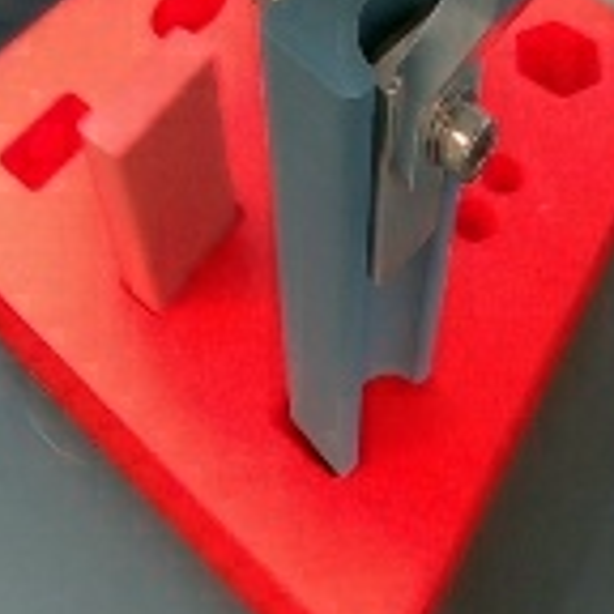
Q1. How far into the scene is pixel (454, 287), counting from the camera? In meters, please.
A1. 0.211 meters

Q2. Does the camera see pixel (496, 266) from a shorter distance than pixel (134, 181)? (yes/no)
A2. No

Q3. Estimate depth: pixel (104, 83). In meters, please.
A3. 0.264 meters

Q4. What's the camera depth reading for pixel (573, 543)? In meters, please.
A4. 0.222 meters

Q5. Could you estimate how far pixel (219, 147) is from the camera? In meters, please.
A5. 0.205 meters

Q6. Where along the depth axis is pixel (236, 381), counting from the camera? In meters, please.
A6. 0.198 meters

